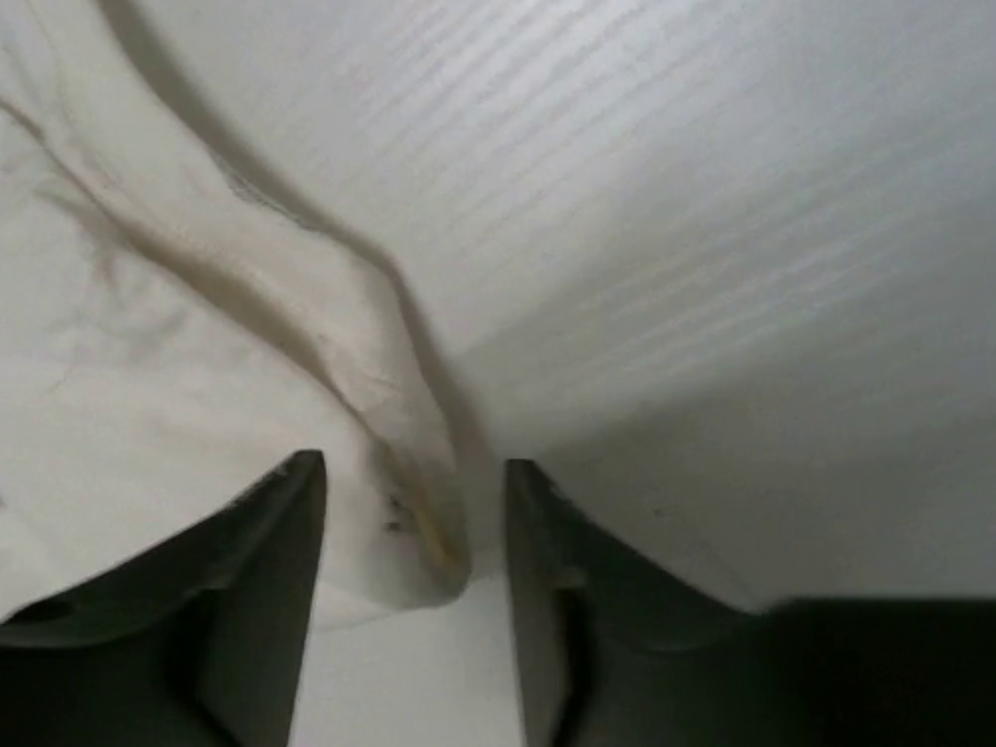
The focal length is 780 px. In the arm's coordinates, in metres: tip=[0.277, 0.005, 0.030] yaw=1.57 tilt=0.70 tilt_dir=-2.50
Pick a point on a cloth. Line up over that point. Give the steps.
Cloth: pixel (76, 340)
Where the gripper would land: (456, 443)
Gap right in the picture ≈ -0.112 m
Gap up in the picture ≈ 0.008 m
Picture right, in the arm's axes = (cos(yaw), sin(yaw)) = (cos(1.57), sin(1.57)) = (0.001, 1.000)
Picture up, in the arm's axes = (-sin(yaw), cos(yaw)) = (-1.000, 0.001)
Move = gap right × picture right + gap up × picture up = -0.112 × (0.001, 1.000) + 0.008 × (-1.000, 0.001) = (-0.008, -0.112) m
New position = tip + move = (0.277, 0.005) + (-0.008, -0.112) = (0.269, -0.107) m
Length of the move = √((-0.008)² + (-0.112)²) = 0.112 m
Lined up already (within 0.02 m)? 0.112 ≥ 0.02, so no
